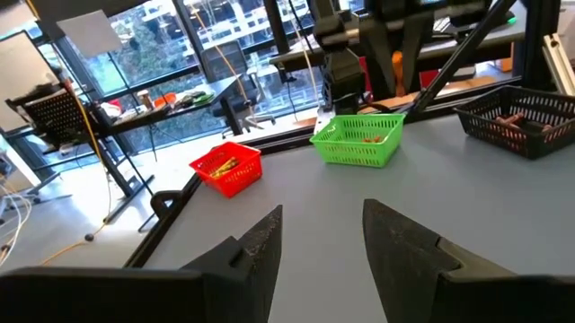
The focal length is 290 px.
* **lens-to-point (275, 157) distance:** 2.2 ft
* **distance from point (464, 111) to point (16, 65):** 13.9 ft
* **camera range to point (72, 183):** 11.3 ft
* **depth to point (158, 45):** 10.4 ft
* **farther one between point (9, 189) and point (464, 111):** Point (9, 189)
